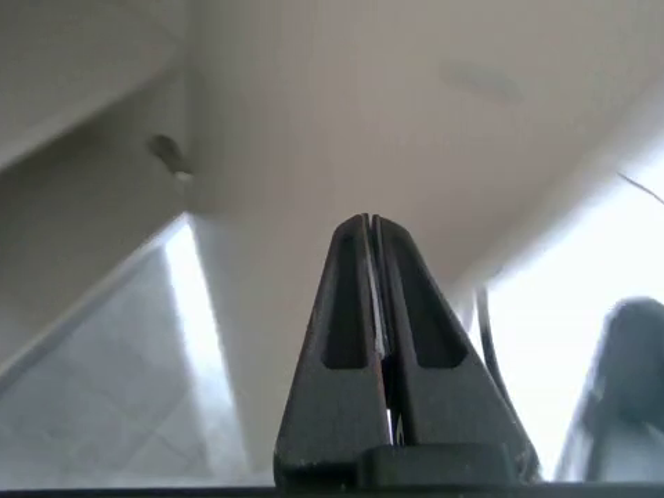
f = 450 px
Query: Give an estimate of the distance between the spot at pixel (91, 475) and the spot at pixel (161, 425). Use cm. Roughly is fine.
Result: 10 cm
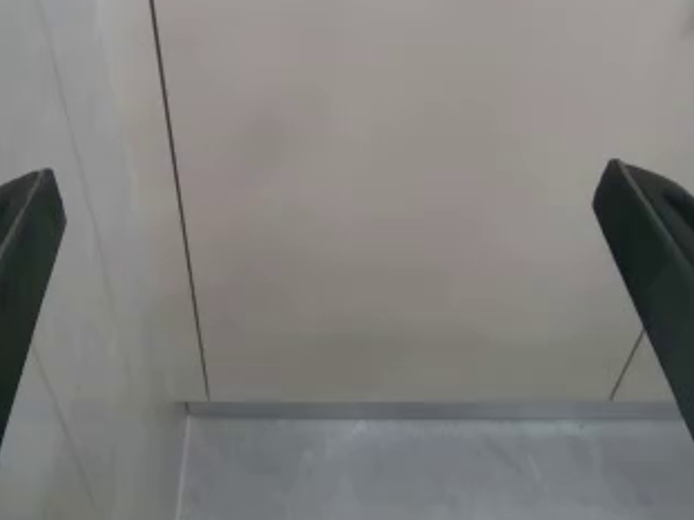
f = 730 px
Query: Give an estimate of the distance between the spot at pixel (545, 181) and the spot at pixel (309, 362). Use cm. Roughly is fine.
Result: 29 cm
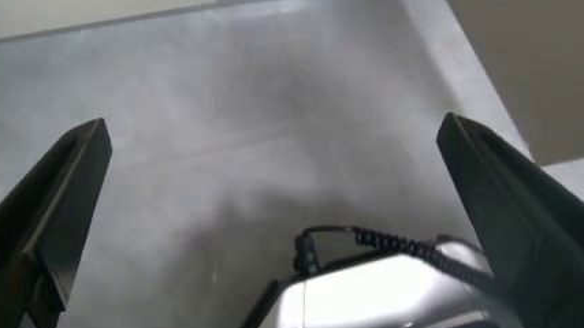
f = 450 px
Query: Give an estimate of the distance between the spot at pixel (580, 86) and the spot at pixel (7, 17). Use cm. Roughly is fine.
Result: 80 cm
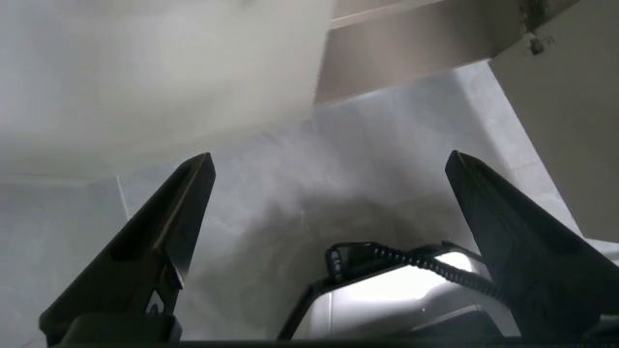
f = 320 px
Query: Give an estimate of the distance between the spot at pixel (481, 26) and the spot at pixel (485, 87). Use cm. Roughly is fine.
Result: 17 cm
